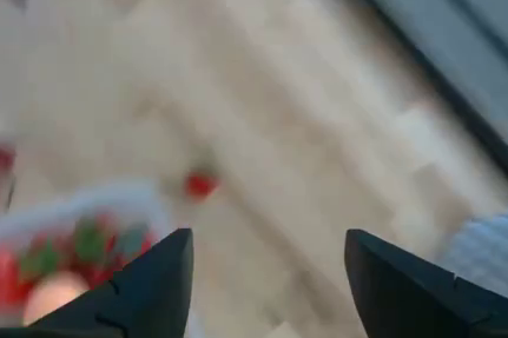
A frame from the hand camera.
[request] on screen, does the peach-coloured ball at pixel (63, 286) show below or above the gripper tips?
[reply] In the photo, the peach-coloured ball at pixel (63, 286) is below the gripper tips.
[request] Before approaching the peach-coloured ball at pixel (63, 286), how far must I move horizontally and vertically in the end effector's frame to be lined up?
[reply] The gripper should go 14.0 cm left and 11.2 cm down.
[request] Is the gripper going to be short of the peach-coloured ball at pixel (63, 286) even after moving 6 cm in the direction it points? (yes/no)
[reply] yes
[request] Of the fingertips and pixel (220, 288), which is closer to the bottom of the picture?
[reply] Pixel (220, 288) is nearer the bottom of the picture than the fingertips.
